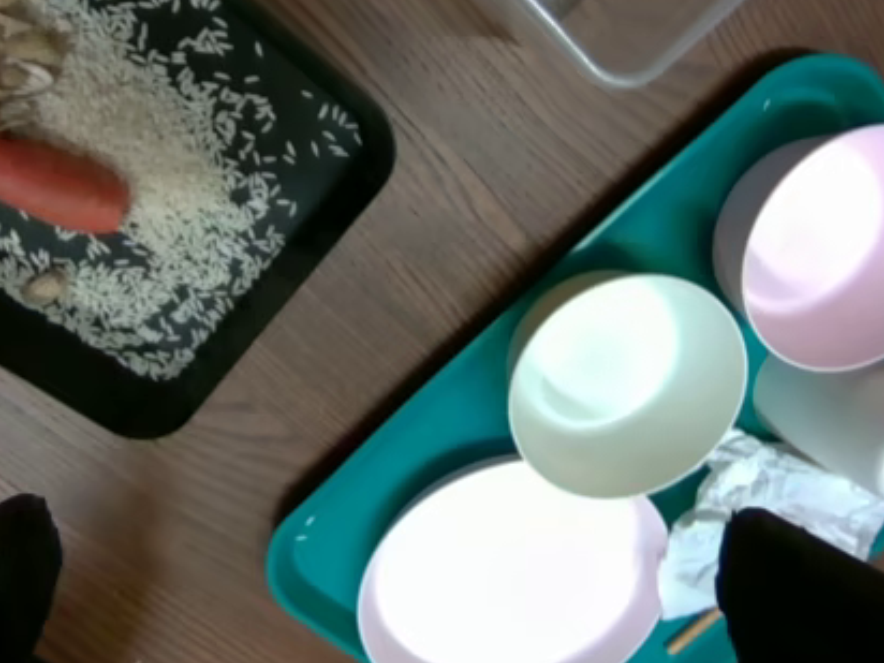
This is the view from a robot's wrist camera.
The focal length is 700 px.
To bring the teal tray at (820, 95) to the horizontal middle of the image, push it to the left.
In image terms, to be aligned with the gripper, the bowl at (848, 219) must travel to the left.
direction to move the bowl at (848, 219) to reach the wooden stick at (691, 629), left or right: left
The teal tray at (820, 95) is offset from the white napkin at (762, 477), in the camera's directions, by 0.009 m to the right, 0.199 m up and 0.037 m back.
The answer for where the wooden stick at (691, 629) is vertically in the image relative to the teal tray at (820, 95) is down.
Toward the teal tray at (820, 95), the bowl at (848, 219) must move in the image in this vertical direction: up.
